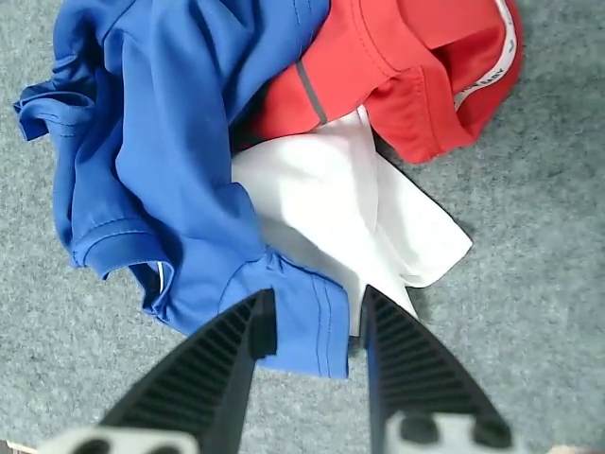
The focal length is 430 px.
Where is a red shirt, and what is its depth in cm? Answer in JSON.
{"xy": [407, 77], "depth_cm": 21.4}
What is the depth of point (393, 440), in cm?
7.3
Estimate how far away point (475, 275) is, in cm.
24.6
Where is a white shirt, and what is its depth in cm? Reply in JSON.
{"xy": [349, 209], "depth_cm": 20.6}
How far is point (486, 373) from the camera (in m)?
0.25
